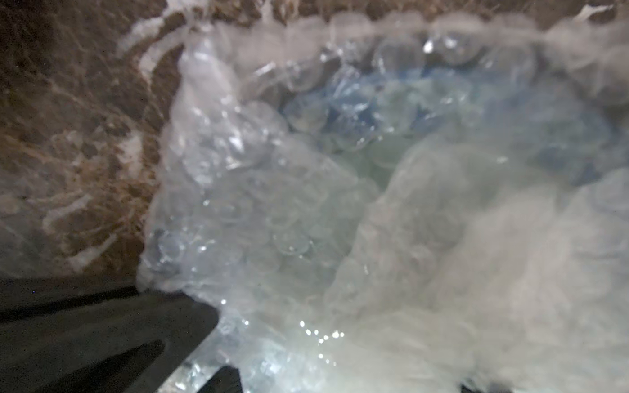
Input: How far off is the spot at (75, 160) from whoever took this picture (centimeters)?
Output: 11.9
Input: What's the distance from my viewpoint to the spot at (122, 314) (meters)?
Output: 0.081
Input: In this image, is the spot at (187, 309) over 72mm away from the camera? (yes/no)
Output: Yes
